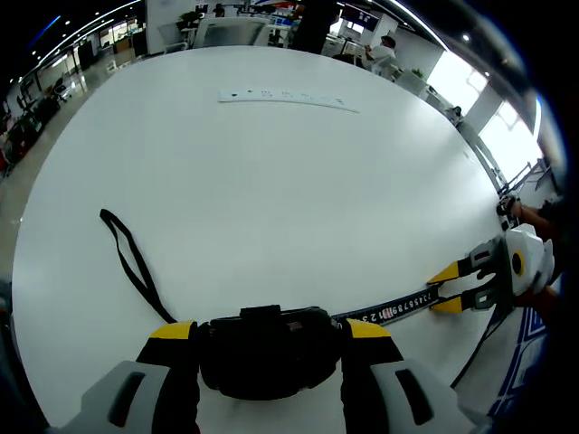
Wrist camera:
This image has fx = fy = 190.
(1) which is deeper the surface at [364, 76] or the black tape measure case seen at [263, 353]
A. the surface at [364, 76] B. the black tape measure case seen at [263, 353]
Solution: A
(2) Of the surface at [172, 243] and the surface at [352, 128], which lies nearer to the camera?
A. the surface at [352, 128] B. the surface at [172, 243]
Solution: B
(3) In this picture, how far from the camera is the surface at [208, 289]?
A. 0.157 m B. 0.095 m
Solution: A
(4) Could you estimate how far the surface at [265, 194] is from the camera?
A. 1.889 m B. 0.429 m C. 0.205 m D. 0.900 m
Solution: C
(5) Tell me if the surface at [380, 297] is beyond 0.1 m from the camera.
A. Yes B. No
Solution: A
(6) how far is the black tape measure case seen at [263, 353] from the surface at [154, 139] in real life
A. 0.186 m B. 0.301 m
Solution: B
